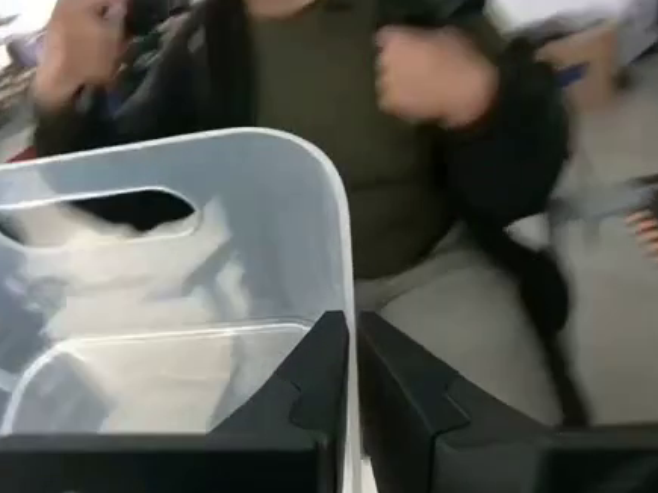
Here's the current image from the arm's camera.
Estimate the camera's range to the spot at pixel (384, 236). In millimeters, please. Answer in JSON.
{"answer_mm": 688}
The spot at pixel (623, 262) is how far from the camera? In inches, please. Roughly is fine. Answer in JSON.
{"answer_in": 68}
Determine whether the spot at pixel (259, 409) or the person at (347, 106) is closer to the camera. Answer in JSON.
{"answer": "spot at pixel (259, 409)"}
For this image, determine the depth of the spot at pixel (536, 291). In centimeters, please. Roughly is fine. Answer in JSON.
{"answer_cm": 71}
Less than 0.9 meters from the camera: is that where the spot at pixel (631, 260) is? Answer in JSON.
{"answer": false}
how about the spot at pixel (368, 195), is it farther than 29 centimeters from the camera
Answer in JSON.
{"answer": true}
